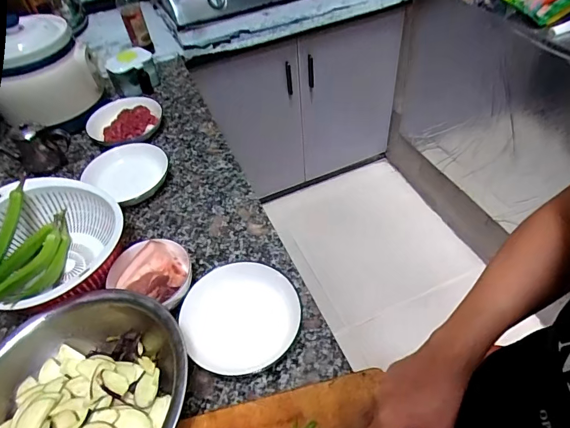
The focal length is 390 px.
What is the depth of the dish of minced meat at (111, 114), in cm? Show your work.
Edges: (85, 127), (162, 115)
Actual span ≈ 18.2 cm
Span in the image = √((162 − 85)² + (127 − 115)²) = 78 px
Distance from the camera = focal length × actual span ÷ span in the image = 390 × 18.2 ÷ 78 = 91.0 cm
